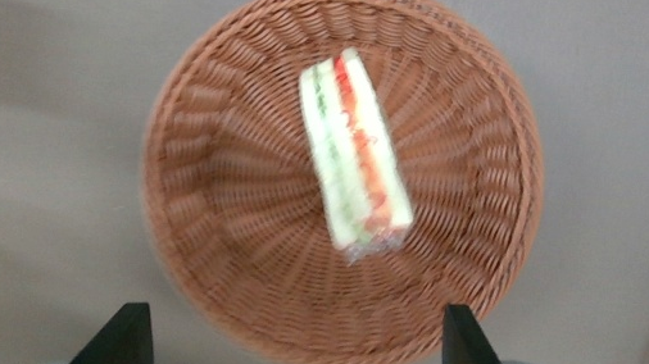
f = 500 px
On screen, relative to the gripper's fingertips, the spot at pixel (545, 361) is lower.
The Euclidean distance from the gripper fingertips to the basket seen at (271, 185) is 0.248 m.
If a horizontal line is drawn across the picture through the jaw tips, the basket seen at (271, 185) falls above it.
